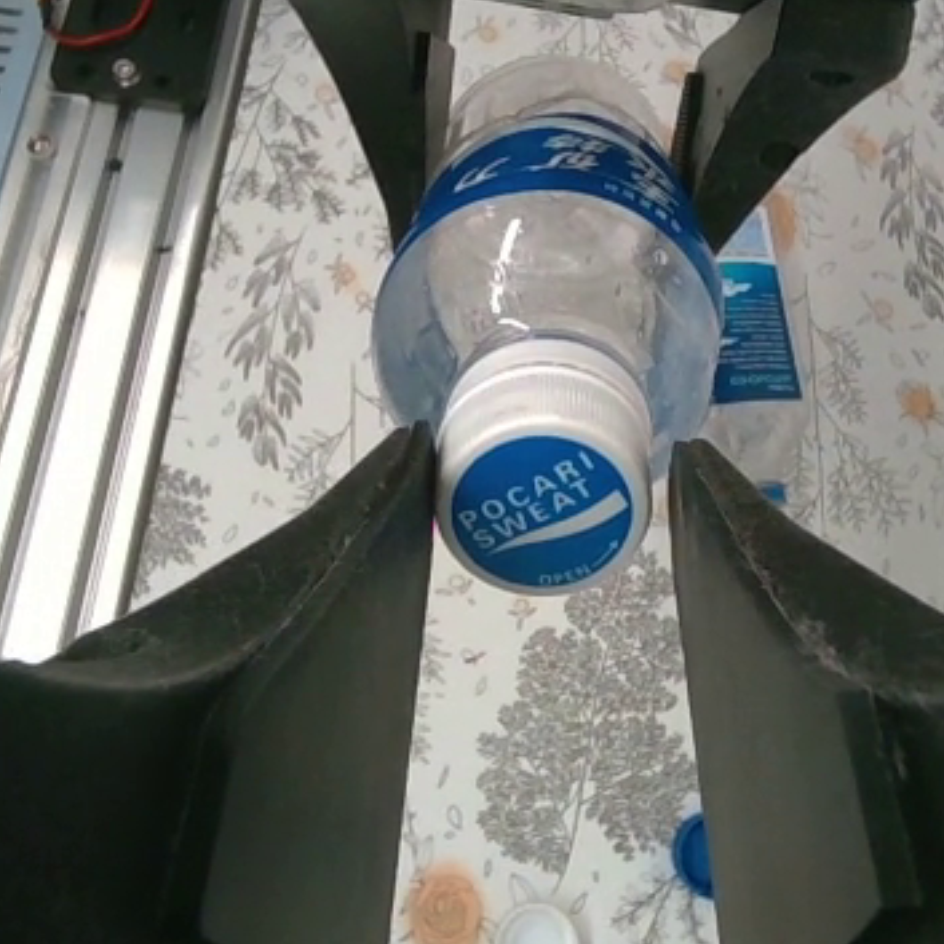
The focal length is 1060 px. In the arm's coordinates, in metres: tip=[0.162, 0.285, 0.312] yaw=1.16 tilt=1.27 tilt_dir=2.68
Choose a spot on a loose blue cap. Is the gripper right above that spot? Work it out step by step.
Loose blue cap: pixel (688, 854)
Where the gripper would land: (551, 459)
Error right in the image ≈ 0.102 m
Error up in the image ≈ -0.072 m
Image right, in the arm's axes = (cos(yaw), sin(yaw)) = (cos(1.16), sin(1.16)) = (0.399, 0.917)
Image up, in the arm's axes = (-sin(yaw), cos(yaw)) = (-0.917, 0.399)
Move = error right × image right + error up × image up = 0.102 × (0.399, 0.917) + (-0.072) × (-0.917, 0.399) = (0.107, 0.065) m
Target = tip + move = (0.162, 0.285) + (0.107, 0.065) = (0.269, 0.350) m
Length of the move = √(0.107² + 0.065²) = 0.125 m
Lined up (within 0.02 m)? 0.125 ≥ 0.02, so no
